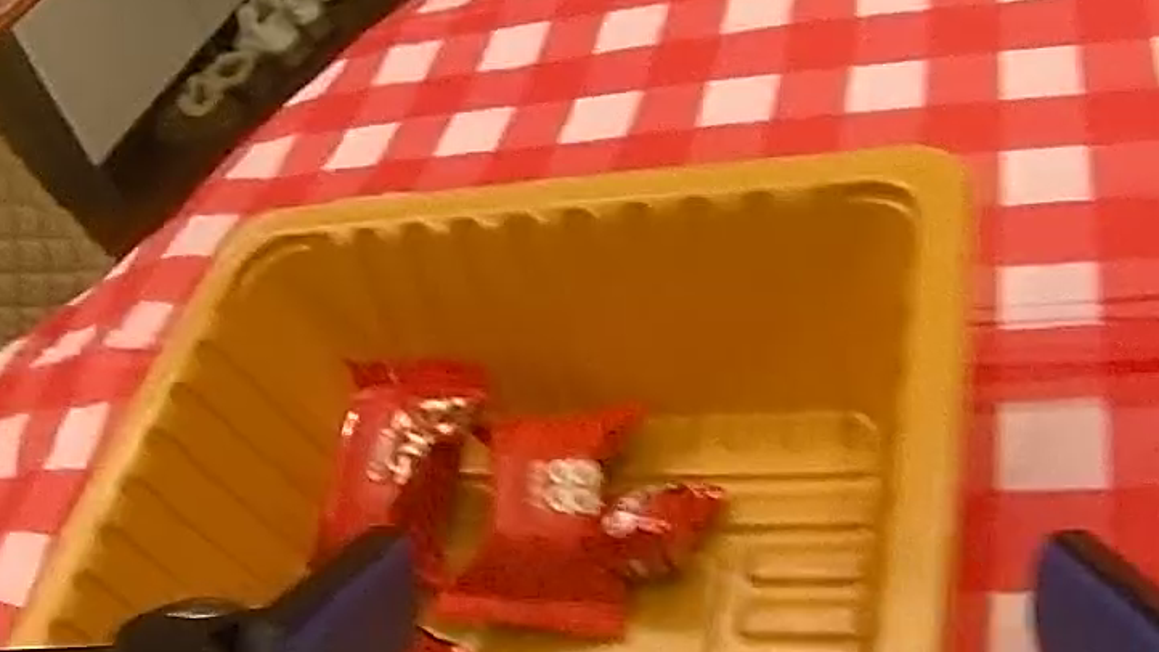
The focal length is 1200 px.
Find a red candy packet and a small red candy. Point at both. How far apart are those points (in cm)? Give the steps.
Red candy packet: at (546, 572), depth ≈ 28.4 cm
Small red candy: at (652, 529), depth ≈ 28.7 cm
Difference in the image plane ≈ 2.8 cm
Depth difference = 28.7 − 28.4 = 0.3 cm
Total distance = √(difference in the image plane² + depth difference²) = √(2.8² + 0.3²) = 2.8 cm
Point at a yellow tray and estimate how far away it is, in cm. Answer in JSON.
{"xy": [777, 312], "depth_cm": 30.4}
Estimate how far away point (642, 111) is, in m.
0.45
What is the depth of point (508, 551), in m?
0.28
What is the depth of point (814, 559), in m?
0.28
